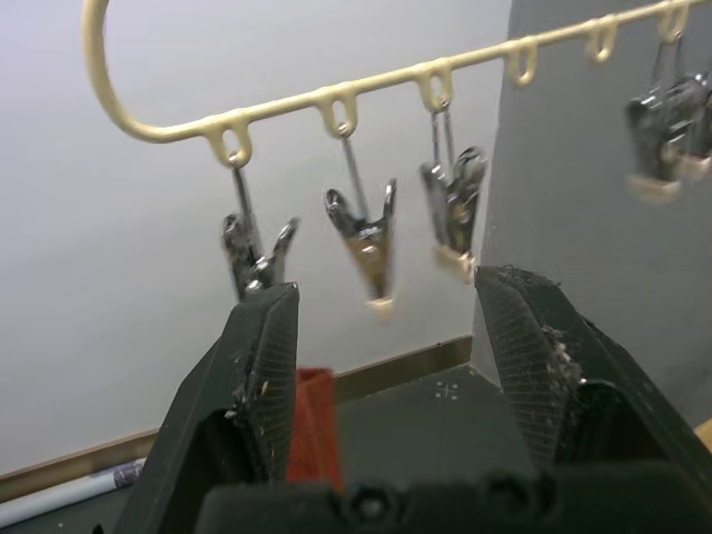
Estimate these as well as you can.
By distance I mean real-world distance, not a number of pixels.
point-to-point distance pixel (546,325)–pixel (278,472) - 5.1 cm.
pixel (635,506) depth from viewpoint - 4.9 cm.
depth at pixel (304,99) - 18.1 cm.
pixel (278,472) depth - 7.3 cm.
nearer item, pixel (502,315) vs pixel (225,152) - Pixel (502,315).
